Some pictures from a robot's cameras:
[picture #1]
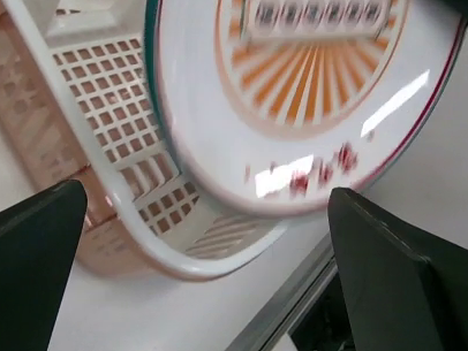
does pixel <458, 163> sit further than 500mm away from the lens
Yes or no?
Yes.
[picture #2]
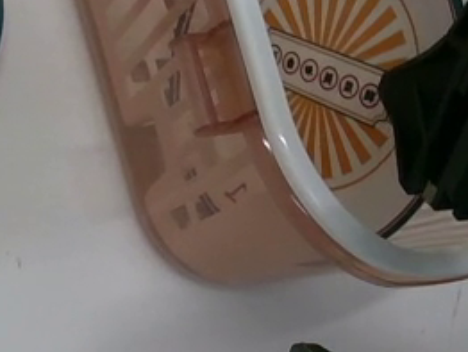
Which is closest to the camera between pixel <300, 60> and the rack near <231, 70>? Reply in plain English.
That's the rack near <231, 70>.
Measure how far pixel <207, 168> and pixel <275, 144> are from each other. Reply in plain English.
approx 64mm
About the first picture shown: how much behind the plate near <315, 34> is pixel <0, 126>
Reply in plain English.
By about 240mm.
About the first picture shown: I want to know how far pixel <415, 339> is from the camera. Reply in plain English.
I'd estimate 86mm.
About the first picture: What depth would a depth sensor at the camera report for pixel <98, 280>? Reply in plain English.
About 476mm from the camera.
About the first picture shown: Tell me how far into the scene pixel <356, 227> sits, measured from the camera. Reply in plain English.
Maybe 121mm.
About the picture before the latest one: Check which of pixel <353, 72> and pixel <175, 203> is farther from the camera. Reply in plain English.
Pixel <175, 203> is farther.
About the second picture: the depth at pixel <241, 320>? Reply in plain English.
Looks like 476mm.
